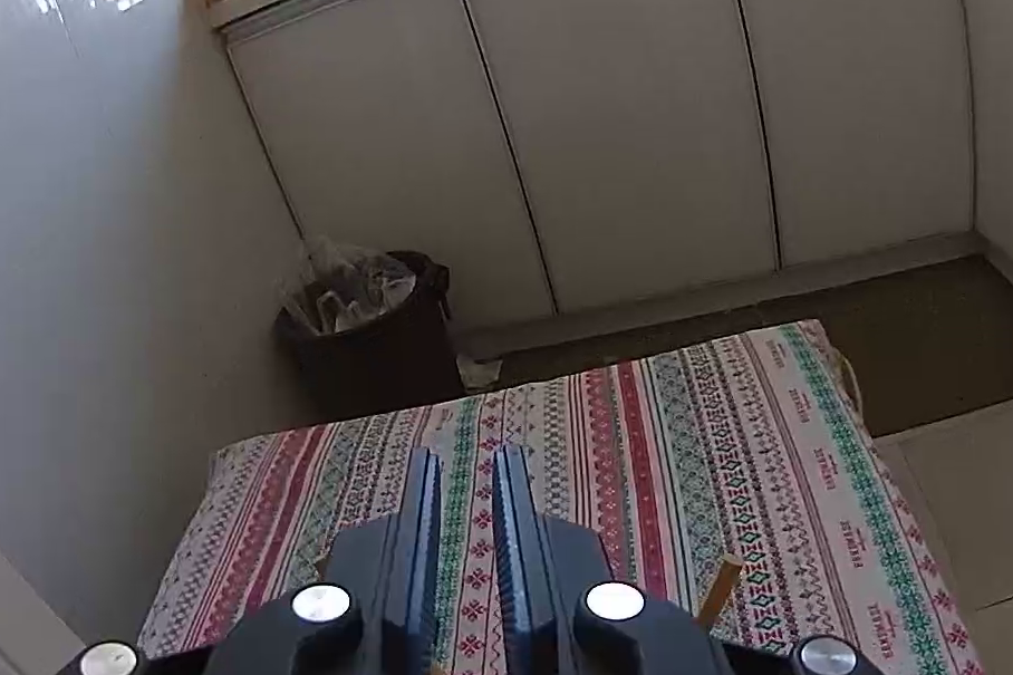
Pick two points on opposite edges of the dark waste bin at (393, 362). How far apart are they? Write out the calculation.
True span ≈ 24.6 cm
Opposite edges: (287, 350), (447, 320)
Span in the image = √((447 − 287)² + (350 − 320)²) = 163 px
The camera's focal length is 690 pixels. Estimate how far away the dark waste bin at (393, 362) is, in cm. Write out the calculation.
Distance from the camera = focal length × true span ÷ span in the image = 690 × 24.6 ÷ 163 = 104.1 cm
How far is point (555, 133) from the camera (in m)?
1.040
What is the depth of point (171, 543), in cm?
71.6
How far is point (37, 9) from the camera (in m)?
0.635
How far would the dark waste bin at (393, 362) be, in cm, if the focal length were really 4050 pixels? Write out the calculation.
Distance from the camera = focal length × true span ÷ span in the image = 4050 × 24.6 ÷ 163 = 611.2 cm
